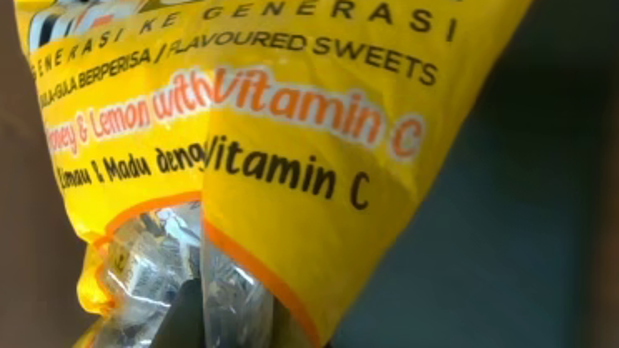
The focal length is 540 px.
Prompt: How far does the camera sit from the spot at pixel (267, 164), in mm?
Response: 89 millimeters

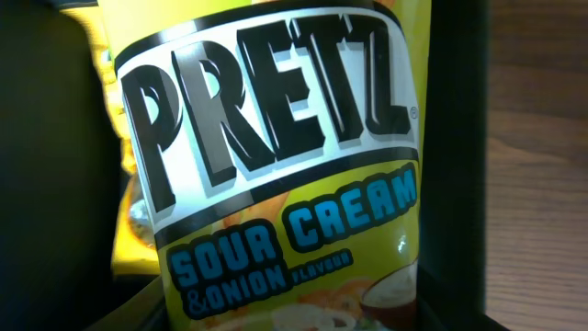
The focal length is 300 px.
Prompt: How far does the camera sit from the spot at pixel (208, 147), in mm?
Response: 61 millimeters

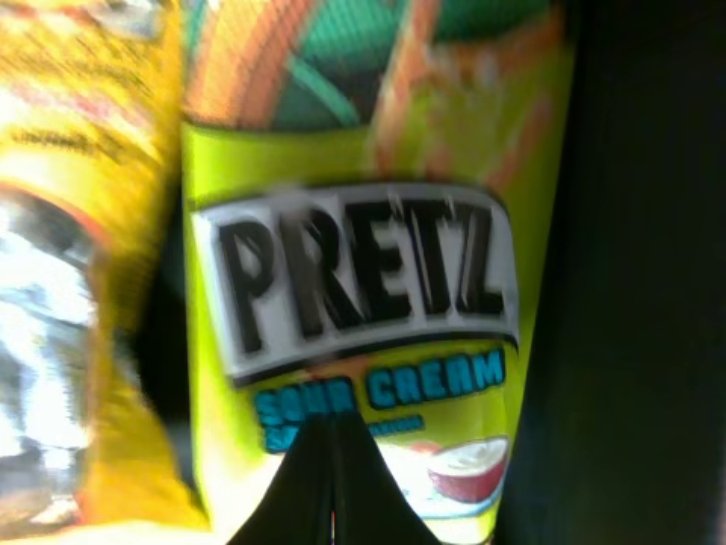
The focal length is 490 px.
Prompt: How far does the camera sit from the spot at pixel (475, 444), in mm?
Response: 108 millimeters

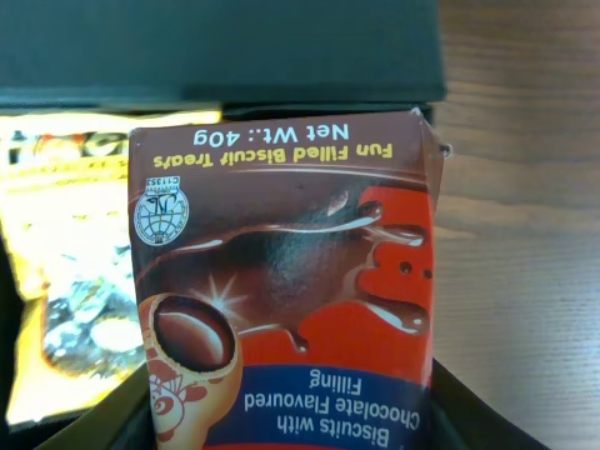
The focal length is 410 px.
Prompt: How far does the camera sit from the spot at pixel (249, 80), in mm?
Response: 138 millimeters

